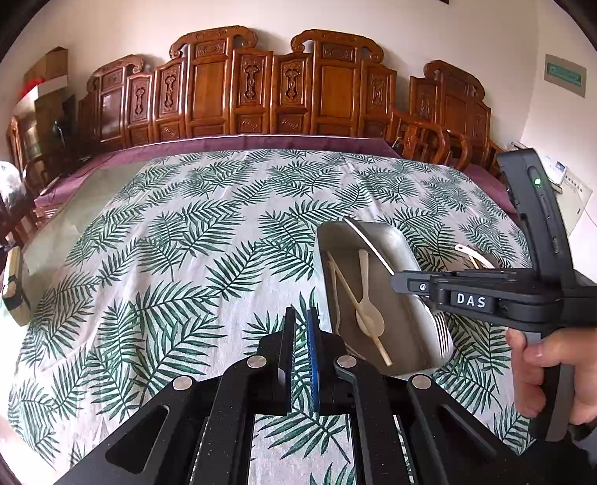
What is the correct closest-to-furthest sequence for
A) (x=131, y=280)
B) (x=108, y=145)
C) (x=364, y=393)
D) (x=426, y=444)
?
(x=426, y=444) → (x=364, y=393) → (x=131, y=280) → (x=108, y=145)

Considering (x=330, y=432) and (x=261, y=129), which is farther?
(x=261, y=129)

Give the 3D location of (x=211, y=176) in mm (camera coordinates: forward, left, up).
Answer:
(528, 205, 158)

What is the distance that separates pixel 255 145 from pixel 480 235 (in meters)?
0.950

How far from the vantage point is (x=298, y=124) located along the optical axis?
121.0 cm

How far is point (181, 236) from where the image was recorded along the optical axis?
1.180 ft

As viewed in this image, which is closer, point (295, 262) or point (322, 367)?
point (322, 367)

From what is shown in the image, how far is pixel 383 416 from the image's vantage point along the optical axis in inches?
1.98

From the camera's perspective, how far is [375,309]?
26.8 cm

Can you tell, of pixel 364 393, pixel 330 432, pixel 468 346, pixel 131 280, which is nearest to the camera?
pixel 364 393

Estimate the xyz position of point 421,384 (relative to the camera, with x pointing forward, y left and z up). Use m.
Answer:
(0.060, -0.040, -0.045)

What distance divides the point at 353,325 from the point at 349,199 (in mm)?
286

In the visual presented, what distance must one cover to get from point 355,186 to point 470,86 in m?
1.489

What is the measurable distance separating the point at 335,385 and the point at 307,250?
0.284m

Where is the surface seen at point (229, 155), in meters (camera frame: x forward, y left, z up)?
(0.633, 0.194, 0.248)

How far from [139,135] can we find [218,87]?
566 mm

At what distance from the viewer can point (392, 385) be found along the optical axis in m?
0.068

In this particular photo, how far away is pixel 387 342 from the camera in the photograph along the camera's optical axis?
243mm

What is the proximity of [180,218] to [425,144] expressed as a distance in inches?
38.74

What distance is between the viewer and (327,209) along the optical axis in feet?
1.444

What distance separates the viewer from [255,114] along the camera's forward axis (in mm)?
1164

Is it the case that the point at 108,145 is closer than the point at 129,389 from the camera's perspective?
No

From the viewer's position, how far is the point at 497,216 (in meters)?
0.512
